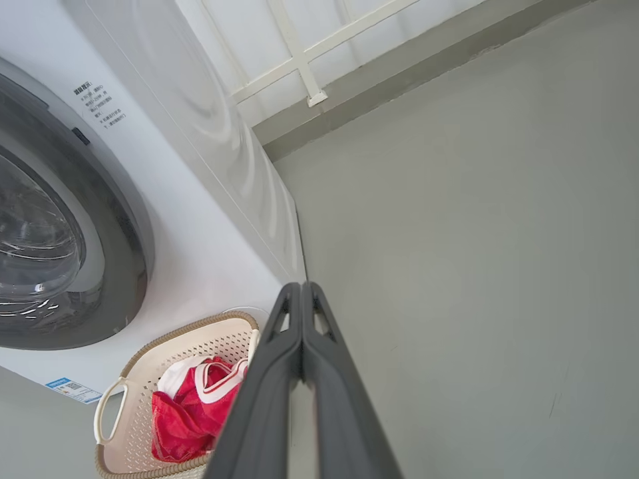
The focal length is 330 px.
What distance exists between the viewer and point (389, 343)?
1.784ft

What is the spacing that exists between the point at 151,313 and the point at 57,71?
0.371 m

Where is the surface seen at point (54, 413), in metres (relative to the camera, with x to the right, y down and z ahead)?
(-0.709, 0.465, 0.774)

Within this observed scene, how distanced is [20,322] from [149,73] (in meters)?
0.438

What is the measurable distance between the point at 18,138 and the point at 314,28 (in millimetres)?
1137

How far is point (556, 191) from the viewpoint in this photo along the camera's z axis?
0.624 m

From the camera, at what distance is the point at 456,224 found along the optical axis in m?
0.669

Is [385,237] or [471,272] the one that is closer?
[471,272]

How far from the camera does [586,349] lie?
16.70 inches

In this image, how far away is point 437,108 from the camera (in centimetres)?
102.3

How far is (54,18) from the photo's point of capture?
287 millimetres

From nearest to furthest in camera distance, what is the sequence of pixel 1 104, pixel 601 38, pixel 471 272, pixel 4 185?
pixel 1 104 < pixel 4 185 < pixel 471 272 < pixel 601 38

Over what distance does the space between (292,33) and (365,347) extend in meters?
1.068

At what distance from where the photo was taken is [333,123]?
4.020ft

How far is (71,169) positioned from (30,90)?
0.275ft

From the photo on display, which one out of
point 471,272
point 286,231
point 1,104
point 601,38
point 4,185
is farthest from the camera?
point 601,38

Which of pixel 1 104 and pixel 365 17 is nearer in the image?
pixel 1 104

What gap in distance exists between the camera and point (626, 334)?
1.374ft

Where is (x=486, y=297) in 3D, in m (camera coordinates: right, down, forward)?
(0.262, 0.092, 0.533)

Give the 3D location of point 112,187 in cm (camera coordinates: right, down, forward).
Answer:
(-23.2, -5.9, 35.4)

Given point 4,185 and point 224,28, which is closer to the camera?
point 4,185

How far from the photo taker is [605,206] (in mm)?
561

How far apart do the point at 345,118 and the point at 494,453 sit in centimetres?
108.9
